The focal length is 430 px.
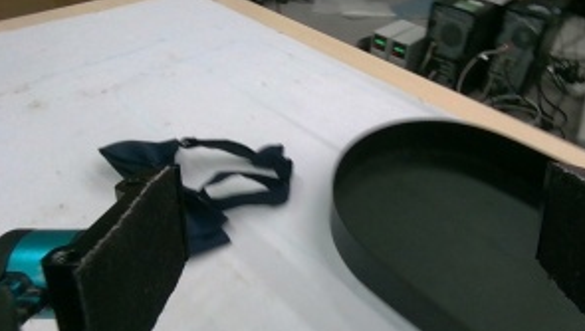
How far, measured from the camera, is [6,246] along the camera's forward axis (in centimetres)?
7.5

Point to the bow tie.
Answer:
(223, 175)

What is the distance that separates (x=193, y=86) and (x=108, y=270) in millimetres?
363

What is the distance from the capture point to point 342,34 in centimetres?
213.9

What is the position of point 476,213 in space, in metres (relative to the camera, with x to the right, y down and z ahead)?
(0.125, 0.032, 0.284)

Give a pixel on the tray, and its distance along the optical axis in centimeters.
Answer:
[449,230], 27.2 centimeters

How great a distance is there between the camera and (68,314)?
62 mm

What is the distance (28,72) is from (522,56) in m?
1.603

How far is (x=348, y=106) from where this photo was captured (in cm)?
38.8

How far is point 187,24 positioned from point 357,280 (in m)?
0.401

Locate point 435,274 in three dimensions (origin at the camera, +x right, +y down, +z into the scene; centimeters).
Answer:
(8.3, 6.4, 24.6)

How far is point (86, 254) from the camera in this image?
0.206ft

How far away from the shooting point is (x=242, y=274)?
24.8 centimetres

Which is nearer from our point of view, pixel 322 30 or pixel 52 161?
pixel 52 161

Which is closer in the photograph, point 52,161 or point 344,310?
point 344,310

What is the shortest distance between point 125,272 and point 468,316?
0.206 metres

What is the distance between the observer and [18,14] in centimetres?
160.1

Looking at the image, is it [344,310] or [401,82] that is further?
[401,82]

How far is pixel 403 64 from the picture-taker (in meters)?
1.748
